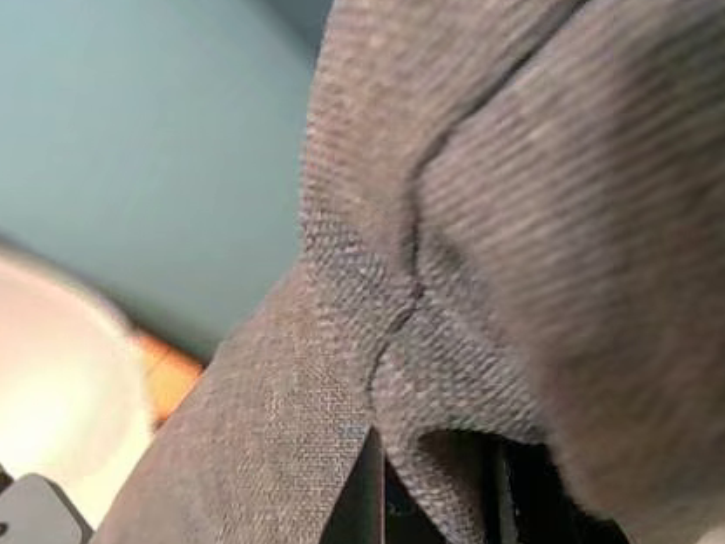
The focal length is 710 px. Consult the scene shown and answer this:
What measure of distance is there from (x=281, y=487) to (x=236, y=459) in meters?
0.016

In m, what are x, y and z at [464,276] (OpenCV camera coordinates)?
(0.009, 0.000, 0.065)

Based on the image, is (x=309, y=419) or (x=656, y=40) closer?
(x=656, y=40)

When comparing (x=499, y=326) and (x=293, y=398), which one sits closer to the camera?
(x=499, y=326)

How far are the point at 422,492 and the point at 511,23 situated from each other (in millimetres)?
46

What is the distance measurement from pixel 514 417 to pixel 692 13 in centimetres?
4.2

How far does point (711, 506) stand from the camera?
0.077m

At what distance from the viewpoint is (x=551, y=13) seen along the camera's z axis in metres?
0.060

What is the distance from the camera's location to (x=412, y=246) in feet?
0.220

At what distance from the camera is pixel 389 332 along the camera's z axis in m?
0.073

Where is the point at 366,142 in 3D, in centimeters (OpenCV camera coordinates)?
(0.0, -1.2, 6.8)

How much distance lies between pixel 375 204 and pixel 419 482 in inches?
1.13

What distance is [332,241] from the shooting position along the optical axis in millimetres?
74

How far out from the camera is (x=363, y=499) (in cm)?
7.3

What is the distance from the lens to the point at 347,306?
75mm

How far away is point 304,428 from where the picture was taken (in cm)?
11.9

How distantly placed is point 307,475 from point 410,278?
0.060 m

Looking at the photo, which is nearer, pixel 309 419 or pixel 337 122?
pixel 337 122

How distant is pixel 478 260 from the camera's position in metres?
0.063

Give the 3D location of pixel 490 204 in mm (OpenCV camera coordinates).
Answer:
(11, -6, 61)
